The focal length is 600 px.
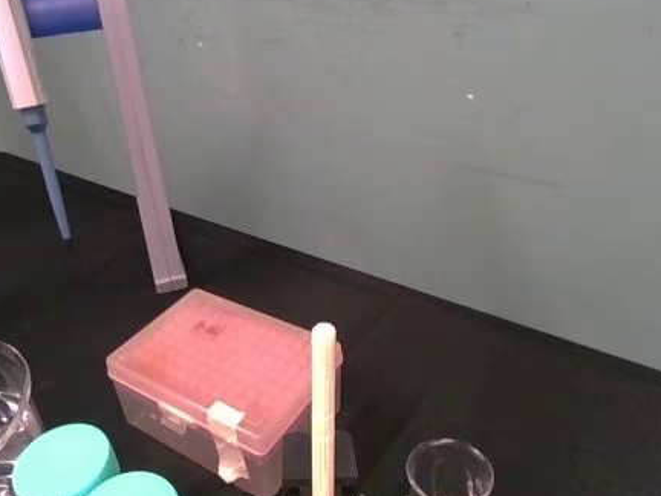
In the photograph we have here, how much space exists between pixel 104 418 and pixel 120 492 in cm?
20.4

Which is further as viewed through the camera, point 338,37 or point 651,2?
point 338,37

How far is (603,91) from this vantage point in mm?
601

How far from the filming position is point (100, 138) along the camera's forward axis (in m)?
1.098

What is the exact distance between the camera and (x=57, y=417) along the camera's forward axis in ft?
1.255

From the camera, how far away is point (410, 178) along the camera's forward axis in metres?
0.771

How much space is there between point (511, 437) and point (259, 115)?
61.0 centimetres

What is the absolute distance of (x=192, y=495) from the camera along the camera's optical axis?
0.332 meters

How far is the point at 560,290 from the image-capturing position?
0.735m

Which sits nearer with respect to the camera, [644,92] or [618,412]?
[618,412]

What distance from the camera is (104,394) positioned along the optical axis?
1.309 ft

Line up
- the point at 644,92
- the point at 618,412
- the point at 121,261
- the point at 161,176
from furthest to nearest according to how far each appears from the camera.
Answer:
the point at 644,92 > the point at 121,261 > the point at 161,176 > the point at 618,412

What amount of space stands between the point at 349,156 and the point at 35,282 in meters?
0.436

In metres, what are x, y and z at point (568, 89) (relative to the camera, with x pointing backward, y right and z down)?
(-0.617, 0.237, -0.159)

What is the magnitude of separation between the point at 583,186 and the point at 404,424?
1.313ft

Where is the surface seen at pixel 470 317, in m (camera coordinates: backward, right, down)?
(-0.454, 0.102, 0.051)

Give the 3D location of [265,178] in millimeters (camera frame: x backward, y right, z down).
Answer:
(-911, -100, -106)

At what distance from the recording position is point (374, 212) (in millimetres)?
832

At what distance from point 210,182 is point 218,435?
0.713 m

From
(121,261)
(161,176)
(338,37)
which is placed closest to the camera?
(161,176)

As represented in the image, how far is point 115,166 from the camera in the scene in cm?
111.8

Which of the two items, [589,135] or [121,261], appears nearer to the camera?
[121,261]

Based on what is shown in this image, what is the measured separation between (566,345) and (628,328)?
0.339 metres
